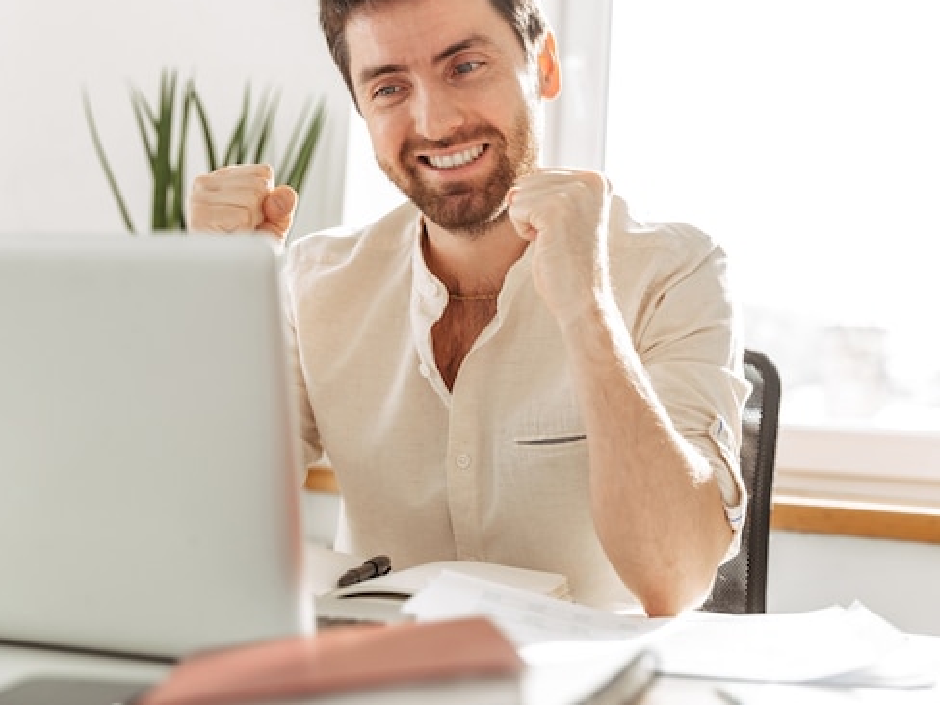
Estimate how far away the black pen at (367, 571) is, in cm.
131.0
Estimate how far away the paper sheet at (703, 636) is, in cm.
106.5
